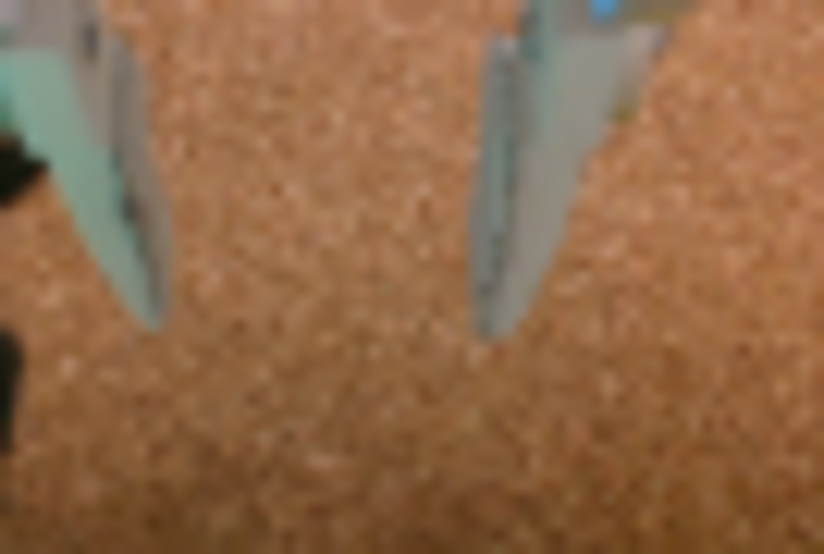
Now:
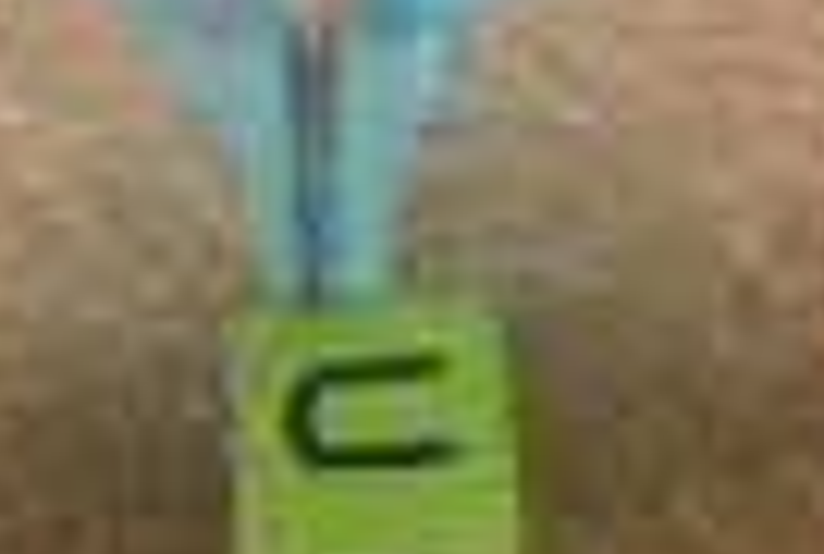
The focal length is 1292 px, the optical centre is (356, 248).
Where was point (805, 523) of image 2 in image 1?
out of view
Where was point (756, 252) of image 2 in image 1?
out of view
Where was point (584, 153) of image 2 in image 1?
out of view
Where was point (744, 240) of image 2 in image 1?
out of view
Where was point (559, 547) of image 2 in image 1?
out of view
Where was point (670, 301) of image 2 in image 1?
out of view
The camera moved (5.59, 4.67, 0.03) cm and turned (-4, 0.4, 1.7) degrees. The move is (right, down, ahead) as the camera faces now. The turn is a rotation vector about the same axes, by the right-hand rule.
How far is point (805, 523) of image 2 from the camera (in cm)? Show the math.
Same point in image 1: out of view, so can't triangulate
Estimated depth ≈ 18.7 cm
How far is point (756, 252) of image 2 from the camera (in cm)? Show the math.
Same point in image 1: out of view, so can't triangulate
Estimated depth ≈ 21.2 cm
